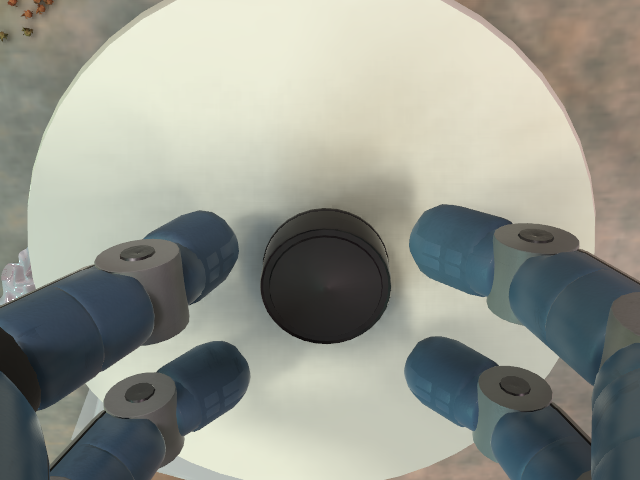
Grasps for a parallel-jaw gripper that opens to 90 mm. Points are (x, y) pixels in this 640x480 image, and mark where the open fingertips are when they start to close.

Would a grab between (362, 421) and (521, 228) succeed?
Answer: No

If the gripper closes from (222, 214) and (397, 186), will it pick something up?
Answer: No

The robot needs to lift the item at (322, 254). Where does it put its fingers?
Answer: [[230, 271], [426, 270]]

